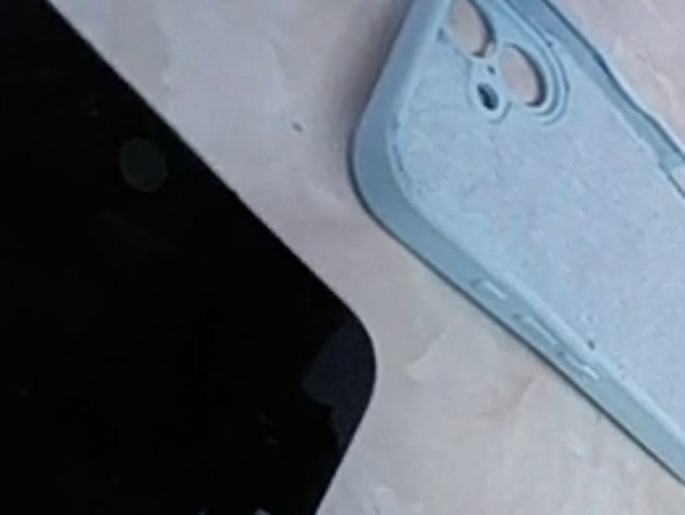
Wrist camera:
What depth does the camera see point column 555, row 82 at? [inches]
About 8in.
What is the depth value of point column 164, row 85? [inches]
Looks like 6in.
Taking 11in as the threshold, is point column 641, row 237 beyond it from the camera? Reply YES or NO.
NO
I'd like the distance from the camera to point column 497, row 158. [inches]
8in from the camera.
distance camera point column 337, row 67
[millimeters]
Point column 337, row 67 sits about 171mm away.
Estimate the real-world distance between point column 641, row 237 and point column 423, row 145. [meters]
That's roughly 0.08m.
